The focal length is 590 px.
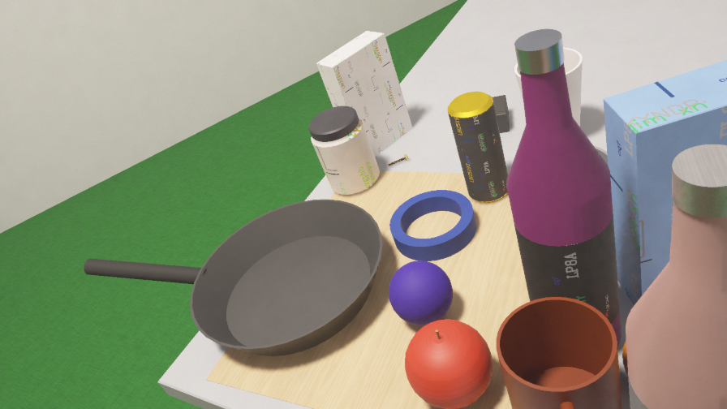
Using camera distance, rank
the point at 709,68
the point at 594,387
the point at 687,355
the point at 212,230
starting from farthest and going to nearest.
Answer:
the point at 212,230 → the point at 709,68 → the point at 594,387 → the point at 687,355

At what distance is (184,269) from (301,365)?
0.22 meters

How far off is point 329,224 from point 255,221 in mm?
100

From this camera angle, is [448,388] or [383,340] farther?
[383,340]

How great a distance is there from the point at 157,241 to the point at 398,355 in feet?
7.37

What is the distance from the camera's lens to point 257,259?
790mm

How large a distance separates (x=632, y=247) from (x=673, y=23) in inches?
23.50

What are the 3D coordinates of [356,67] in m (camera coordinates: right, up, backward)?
(-0.010, 0.192, -0.834)

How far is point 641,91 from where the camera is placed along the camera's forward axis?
0.47 m

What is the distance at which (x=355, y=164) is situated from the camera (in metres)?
0.81

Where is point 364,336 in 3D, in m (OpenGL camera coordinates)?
(0.001, -0.142, -0.639)

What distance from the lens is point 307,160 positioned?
109.80 inches

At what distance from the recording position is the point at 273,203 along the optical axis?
8.507ft

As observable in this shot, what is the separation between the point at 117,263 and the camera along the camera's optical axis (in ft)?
2.53

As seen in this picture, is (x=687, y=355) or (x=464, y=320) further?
(x=464, y=320)

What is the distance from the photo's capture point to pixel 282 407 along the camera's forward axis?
1.969ft

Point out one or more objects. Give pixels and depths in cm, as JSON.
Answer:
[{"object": "box", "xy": [367, 88], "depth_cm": 85.8}, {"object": "bottle", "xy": [561, 189], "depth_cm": 42.3}, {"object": "pan", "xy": [277, 277], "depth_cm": 75.2}, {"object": "can", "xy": [479, 145], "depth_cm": 69.0}]

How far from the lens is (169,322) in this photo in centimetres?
218.6
